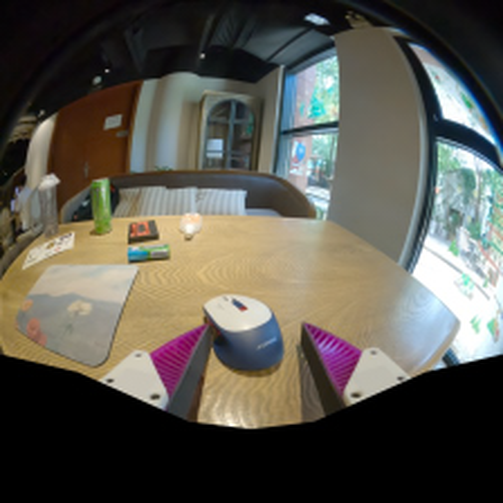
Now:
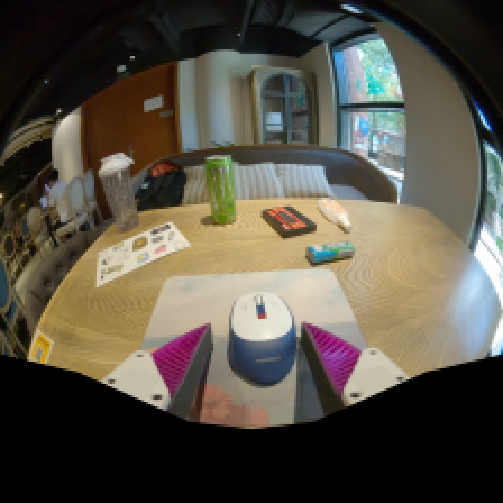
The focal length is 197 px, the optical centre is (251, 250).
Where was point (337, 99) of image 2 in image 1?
[279, 125]
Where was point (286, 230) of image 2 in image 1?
[131, 237]
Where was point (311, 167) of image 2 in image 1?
[231, 191]
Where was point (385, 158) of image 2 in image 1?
[317, 182]
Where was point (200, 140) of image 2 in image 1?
[147, 163]
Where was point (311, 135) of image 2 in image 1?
[251, 162]
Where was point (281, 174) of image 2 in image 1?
[201, 198]
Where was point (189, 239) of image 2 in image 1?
[75, 243]
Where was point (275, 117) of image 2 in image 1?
[216, 144]
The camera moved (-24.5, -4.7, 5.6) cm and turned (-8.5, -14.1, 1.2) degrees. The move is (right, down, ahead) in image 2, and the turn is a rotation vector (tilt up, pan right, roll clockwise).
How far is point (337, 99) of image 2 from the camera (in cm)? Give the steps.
Same point in image 1: (279, 125)
Lens distortion: too large to triangulate
Depth by eye ≈ 161.7 cm
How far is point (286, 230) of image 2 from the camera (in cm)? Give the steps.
Same point in image 1: (131, 237)
Lens distortion: too large to triangulate
Depth by eye ≈ 38.3 cm
